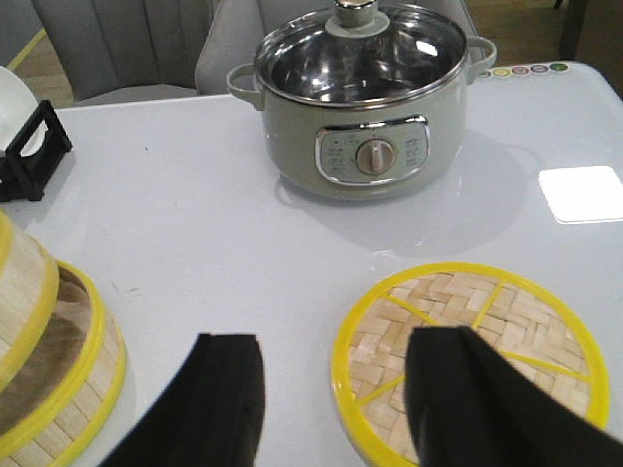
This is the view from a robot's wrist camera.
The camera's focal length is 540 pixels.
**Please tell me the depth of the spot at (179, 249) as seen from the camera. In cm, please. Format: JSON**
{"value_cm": 61.5}

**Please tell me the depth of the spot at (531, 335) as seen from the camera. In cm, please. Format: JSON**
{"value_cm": 45.0}

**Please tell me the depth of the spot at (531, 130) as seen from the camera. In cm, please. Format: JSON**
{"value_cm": 70.1}

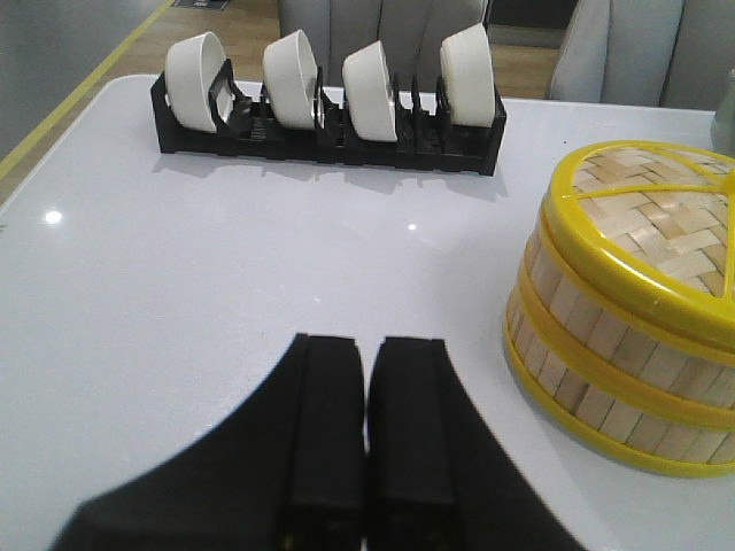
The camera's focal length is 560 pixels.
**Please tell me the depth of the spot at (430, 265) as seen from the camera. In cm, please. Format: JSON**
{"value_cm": 54.8}

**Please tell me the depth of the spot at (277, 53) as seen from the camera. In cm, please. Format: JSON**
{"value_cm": 64.6}

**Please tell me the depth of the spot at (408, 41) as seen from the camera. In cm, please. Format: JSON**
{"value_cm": 141.5}

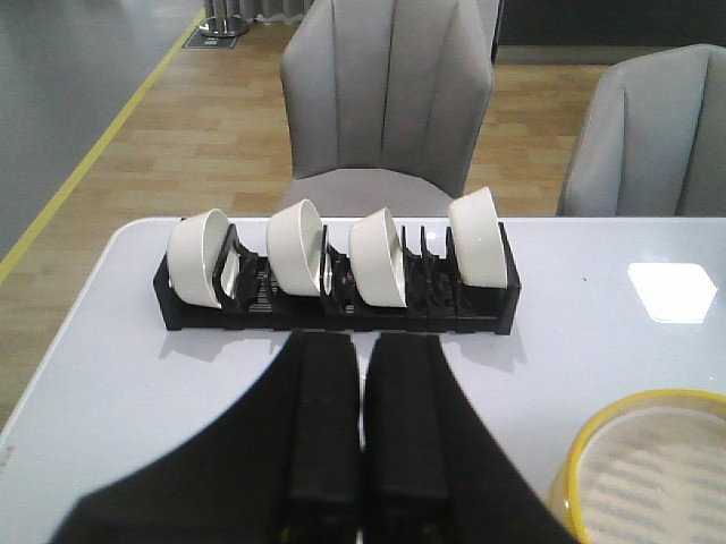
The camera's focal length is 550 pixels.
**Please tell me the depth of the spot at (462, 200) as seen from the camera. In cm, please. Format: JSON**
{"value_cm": 61.9}

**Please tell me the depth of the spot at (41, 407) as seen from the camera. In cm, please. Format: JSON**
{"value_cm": 57.2}

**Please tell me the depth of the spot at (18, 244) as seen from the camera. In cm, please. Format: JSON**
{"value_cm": 203.9}

